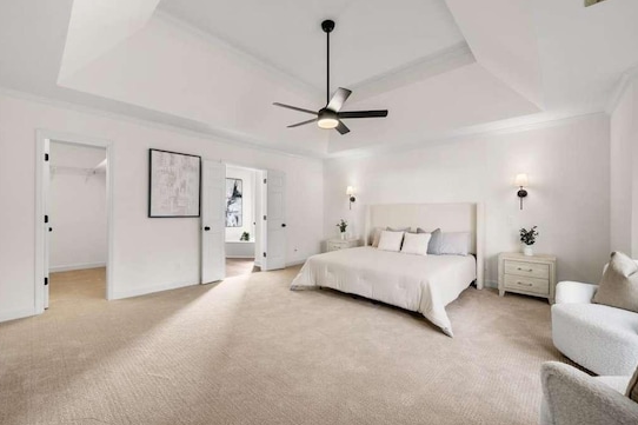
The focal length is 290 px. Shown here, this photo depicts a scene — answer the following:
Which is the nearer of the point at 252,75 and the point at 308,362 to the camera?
the point at 308,362

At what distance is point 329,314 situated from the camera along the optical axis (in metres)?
3.46

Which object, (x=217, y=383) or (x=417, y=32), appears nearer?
(x=217, y=383)

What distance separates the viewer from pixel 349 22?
11.1ft

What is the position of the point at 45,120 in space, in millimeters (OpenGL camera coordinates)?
(-3321, 1113, -3314)

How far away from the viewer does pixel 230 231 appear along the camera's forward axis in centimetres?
877

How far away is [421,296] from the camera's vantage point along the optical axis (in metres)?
3.28

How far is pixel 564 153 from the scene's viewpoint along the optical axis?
4.31 metres

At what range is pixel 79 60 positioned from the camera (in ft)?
9.34

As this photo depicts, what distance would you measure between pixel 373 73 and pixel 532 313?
3.98 m

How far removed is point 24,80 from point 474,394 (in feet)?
16.3

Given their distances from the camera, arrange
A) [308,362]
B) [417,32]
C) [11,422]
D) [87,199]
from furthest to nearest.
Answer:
[87,199], [417,32], [308,362], [11,422]

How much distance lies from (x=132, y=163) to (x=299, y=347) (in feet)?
11.4

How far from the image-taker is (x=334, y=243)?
6478 millimetres

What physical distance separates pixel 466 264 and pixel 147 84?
492 centimetres

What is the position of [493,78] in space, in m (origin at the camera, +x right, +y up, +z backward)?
(2.33, 1.80, -4.03)

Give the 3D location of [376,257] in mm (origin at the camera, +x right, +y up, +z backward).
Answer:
(841, -671, -4435)

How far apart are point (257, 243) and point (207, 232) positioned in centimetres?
158

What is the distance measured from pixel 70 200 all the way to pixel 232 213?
3.94 m

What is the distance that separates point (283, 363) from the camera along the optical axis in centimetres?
235

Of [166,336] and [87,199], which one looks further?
[87,199]

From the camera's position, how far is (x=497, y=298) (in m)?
4.22

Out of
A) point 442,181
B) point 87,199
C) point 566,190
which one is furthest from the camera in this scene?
point 87,199
